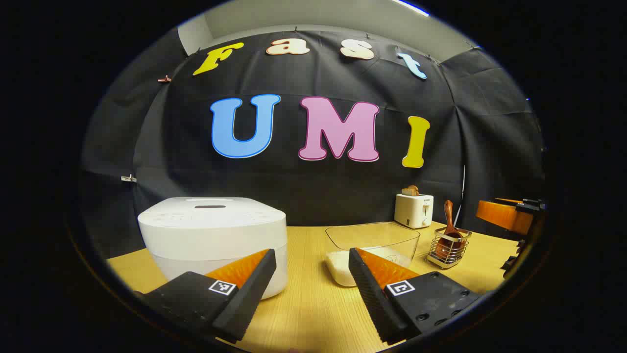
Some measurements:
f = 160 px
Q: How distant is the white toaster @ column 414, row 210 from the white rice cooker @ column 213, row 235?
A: 29.1 in
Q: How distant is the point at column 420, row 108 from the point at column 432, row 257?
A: 30.1 in
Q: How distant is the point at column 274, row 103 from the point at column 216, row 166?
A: 15.7 in
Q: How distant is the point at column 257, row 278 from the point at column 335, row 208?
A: 24.8 in
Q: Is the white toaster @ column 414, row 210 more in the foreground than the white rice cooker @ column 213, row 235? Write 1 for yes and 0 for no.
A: 0
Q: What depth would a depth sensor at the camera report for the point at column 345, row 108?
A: 23.3 in
